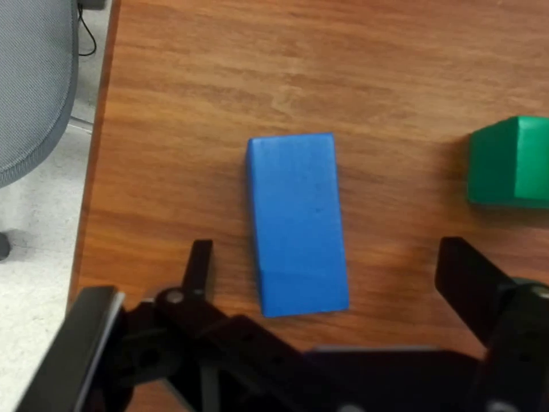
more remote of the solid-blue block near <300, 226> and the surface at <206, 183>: The surface at <206, 183>.
